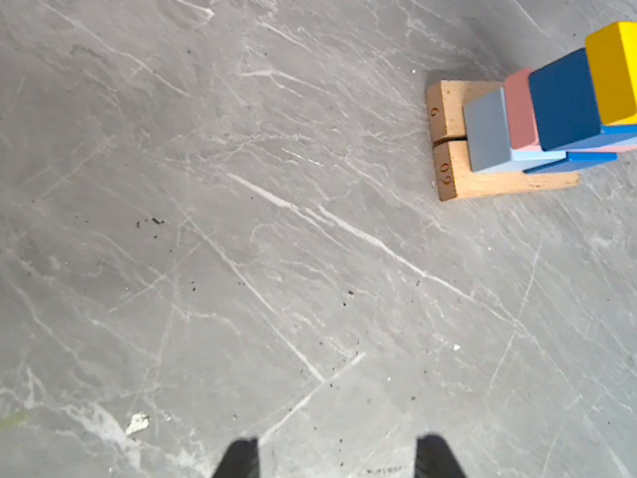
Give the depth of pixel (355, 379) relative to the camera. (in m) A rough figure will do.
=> Roughly 0.24 m
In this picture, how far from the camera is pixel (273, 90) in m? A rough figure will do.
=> Roughly 0.24 m
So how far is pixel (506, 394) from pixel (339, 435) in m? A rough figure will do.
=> Roughly 0.08 m
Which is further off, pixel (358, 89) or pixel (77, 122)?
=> Pixel (358, 89)
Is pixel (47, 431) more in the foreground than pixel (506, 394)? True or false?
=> True
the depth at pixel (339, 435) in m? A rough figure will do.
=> Roughly 0.24 m
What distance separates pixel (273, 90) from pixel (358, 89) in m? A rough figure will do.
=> Roughly 0.04 m
